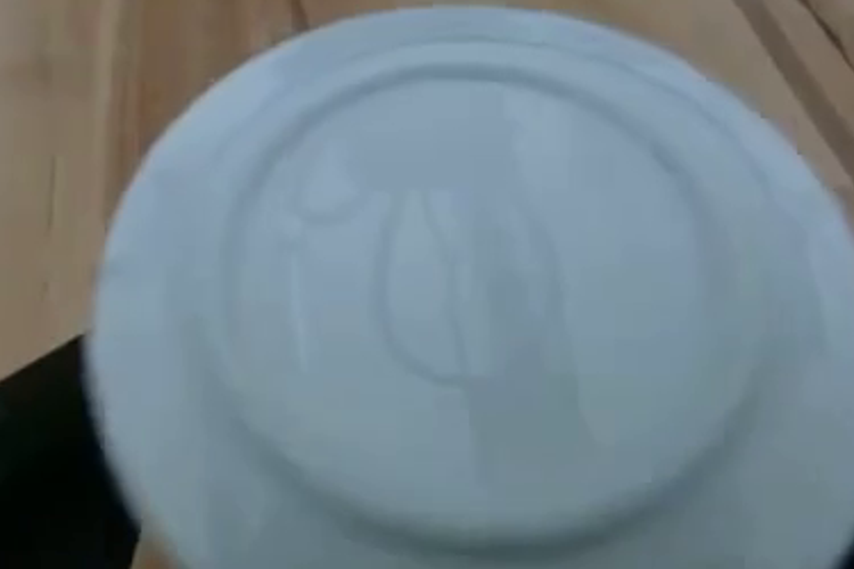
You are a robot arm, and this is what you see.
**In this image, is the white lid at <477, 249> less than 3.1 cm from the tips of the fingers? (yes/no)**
no

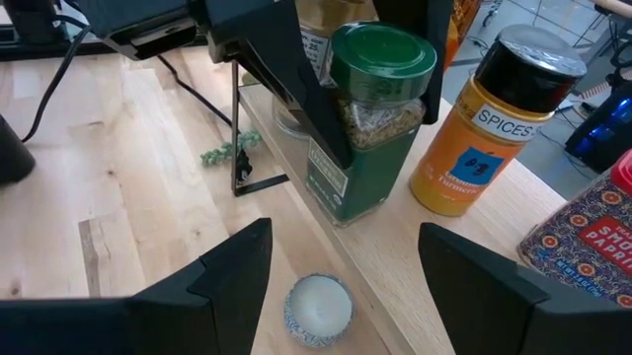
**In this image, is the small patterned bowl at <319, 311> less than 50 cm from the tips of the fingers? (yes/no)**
yes

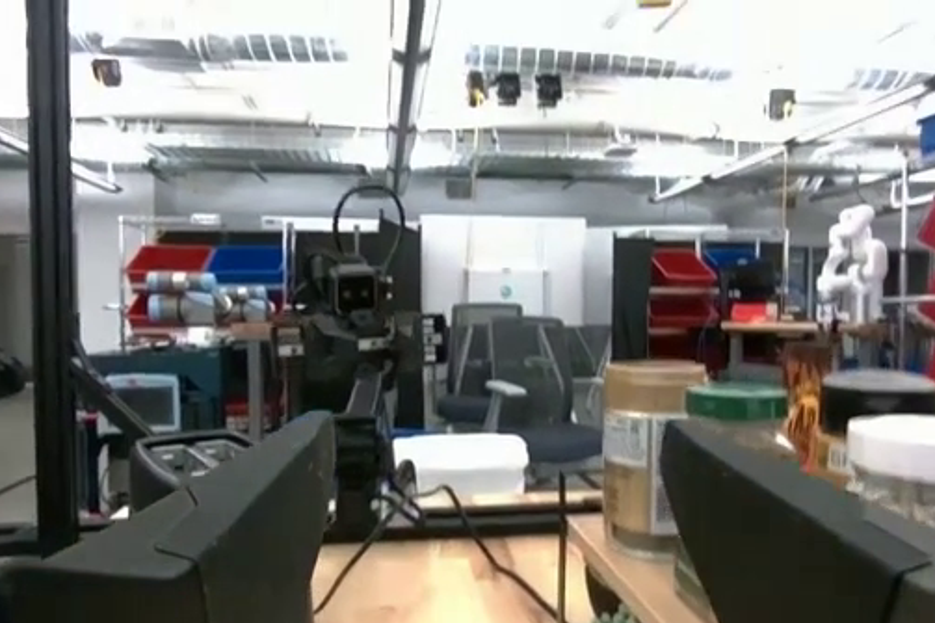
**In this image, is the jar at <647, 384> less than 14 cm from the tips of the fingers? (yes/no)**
no

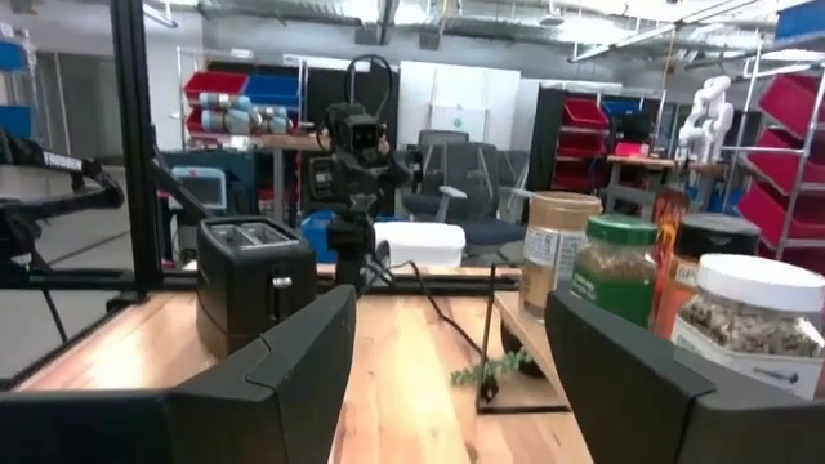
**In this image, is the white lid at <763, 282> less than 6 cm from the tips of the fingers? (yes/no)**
no

